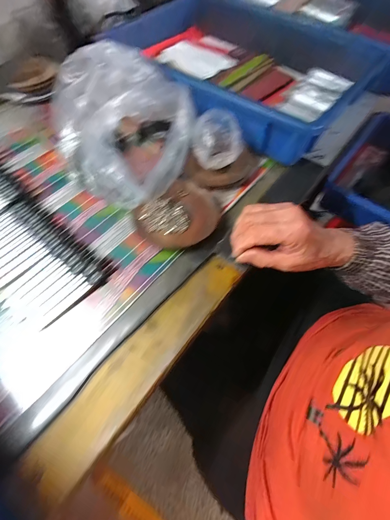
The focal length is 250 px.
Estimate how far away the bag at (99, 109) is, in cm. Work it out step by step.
Edge pixels: (124, 45), (124, 209)
Actual size: about 23.8 cm
Apparent size = 209 - 45 = 164 px
Distance = focal length * actual size / apparent size = 250 * 23.8 / 164 = 36.3 cm
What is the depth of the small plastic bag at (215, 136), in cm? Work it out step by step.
Edge pixels: (218, 108), (218, 170)
Actual size: about 9.3 cm
Apparent size = 170 - 108 = 62 px
Distance = focal length * actual size / apparent size = 250 * 9.3 / 62 = 37.5 cm
